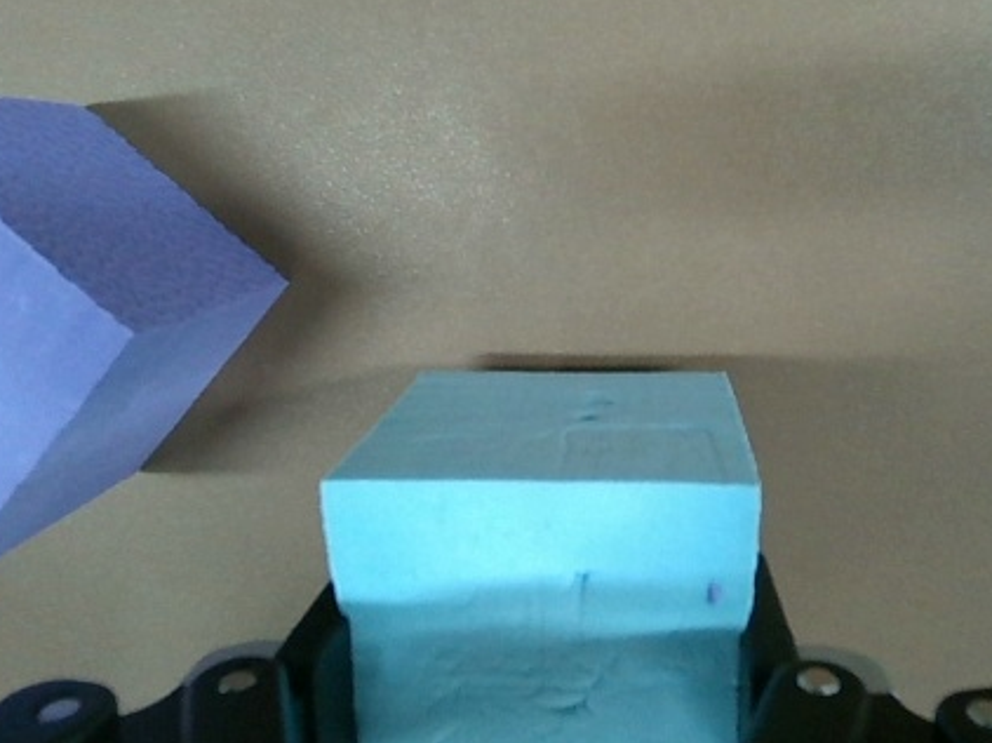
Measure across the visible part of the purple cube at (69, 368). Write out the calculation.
Actual span ≈ 8.2 cm
Opposite edges: (69, 106), (69, 513)
Span in pixels = 513 - 106 = 407 px
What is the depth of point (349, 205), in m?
0.197
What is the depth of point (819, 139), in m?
0.189
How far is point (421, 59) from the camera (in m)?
0.192
